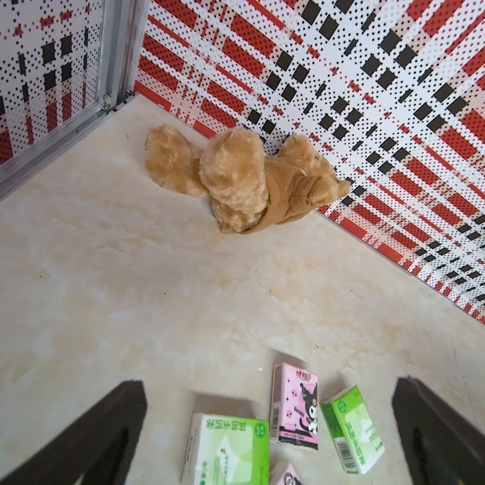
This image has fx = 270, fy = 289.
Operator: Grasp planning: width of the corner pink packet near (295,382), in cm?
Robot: 5.5 centimetres
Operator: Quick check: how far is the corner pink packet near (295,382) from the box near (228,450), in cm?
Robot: Around 9.8 centimetres, point to point.
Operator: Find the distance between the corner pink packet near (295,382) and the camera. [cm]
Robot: It's about 31.4 centimetres away.
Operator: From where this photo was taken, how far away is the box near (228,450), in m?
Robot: Approximately 0.247 metres.
